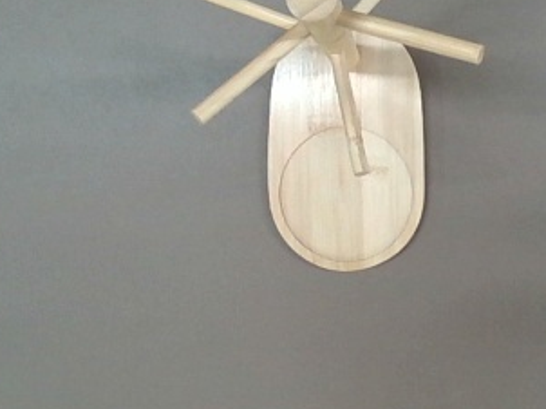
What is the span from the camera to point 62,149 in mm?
666

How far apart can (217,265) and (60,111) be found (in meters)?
0.196

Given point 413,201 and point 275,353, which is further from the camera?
point 275,353

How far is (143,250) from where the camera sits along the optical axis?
2.179 feet

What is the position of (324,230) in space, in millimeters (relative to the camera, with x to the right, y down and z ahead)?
(47, 23, 625)

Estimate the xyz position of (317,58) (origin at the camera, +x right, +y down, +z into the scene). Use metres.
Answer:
(0.039, -0.126, 0.609)

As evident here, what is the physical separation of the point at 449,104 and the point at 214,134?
21.1cm

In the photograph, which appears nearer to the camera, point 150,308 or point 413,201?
point 413,201

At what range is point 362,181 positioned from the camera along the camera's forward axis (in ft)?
2.017

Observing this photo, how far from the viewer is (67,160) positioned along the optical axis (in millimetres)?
666

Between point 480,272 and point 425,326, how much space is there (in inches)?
2.77

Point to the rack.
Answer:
(342, 176)

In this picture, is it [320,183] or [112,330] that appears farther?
[112,330]

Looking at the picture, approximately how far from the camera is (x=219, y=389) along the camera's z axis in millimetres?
667

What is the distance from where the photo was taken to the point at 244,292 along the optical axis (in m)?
0.653

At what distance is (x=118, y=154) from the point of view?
2.160 ft

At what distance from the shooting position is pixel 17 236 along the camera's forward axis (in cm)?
68.1

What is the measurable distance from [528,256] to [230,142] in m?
0.287
